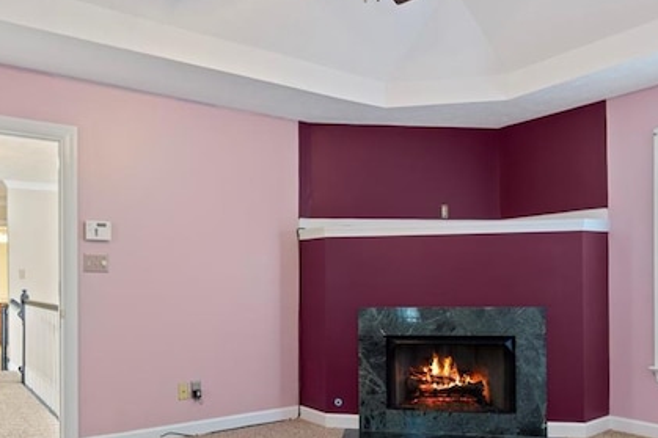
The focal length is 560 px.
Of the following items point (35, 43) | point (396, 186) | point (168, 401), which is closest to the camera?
point (35, 43)

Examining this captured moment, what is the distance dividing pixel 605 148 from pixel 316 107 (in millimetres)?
2163

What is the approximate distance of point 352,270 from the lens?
429 cm

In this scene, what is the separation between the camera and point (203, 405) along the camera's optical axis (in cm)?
402

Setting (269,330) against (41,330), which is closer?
(269,330)

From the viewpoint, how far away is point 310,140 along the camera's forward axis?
4.76m

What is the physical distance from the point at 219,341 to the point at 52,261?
13.7 feet

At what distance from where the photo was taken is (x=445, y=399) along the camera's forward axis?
413 centimetres

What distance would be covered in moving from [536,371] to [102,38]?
350cm

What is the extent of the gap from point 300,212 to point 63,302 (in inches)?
77.0

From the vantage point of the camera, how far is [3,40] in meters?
3.08

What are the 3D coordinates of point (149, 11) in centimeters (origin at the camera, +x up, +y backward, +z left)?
(118, -328, 103)

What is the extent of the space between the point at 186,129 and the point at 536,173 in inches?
112

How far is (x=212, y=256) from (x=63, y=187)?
1.14m

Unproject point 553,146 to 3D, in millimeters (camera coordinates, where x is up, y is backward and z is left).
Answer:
(567, -4672, -1789)

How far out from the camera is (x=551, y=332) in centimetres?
408

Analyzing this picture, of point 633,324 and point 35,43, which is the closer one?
point 35,43

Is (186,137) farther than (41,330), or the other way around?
(41,330)

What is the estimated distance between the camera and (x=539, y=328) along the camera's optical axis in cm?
401

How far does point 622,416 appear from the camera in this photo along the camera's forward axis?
409cm

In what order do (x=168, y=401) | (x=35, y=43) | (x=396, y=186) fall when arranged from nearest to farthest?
1. (x=35, y=43)
2. (x=168, y=401)
3. (x=396, y=186)

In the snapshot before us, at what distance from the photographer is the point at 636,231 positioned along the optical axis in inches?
163

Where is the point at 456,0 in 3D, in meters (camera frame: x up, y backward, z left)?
(1.43, -3.88, -0.83)
